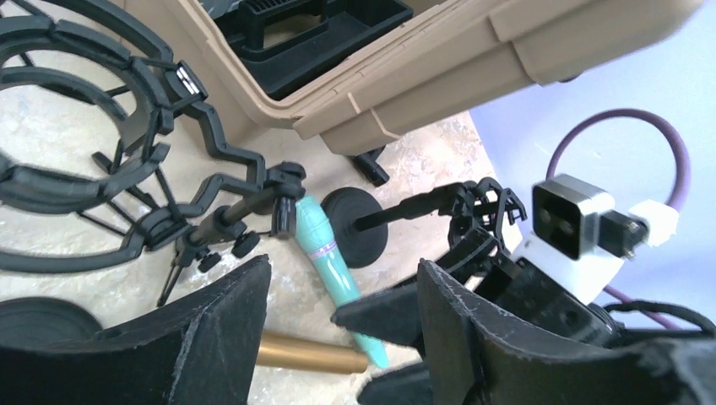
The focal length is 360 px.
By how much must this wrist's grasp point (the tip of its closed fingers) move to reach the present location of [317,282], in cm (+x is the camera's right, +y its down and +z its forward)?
(-4.8, 7.0, 30.0)

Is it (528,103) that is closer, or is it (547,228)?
(547,228)

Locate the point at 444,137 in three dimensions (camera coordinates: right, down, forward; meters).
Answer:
(0.151, -0.126, 0.677)

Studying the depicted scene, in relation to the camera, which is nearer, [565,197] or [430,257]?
[565,197]

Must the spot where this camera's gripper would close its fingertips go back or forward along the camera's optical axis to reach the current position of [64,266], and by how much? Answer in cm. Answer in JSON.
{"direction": "back", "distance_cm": 3.8}

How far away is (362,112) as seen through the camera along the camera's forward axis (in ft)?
0.711

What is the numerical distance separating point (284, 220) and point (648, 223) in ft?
0.630

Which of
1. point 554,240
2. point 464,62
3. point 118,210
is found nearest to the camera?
point 464,62

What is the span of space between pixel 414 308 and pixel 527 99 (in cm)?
61.2

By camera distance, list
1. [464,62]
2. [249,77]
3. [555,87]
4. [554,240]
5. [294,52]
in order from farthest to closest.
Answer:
[555,87]
[294,52]
[249,77]
[554,240]
[464,62]

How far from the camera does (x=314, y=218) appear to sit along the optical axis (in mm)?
413

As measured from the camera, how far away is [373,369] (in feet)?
1.523

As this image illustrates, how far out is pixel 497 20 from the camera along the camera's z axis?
0.142 meters

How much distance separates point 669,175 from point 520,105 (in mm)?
273

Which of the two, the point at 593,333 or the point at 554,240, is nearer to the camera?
the point at 593,333

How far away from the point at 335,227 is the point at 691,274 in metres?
0.620

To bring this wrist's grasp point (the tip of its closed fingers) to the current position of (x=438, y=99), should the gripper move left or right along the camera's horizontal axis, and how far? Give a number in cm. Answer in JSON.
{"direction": "right", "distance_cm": 4.7}

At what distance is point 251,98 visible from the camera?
0.836ft

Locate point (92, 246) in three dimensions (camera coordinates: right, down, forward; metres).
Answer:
(-0.242, 0.037, 0.320)

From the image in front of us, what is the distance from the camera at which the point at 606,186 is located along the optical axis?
65.5 centimetres

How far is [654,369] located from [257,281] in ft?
0.365

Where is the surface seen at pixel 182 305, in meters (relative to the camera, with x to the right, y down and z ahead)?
(-0.046, 0.026, 0.092)

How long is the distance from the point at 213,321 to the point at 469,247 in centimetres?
20.3

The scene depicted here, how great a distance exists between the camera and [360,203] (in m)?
0.498

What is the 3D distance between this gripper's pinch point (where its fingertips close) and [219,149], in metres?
0.071

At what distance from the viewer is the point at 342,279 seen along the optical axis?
1.404 feet

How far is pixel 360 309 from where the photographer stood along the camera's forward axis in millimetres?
226
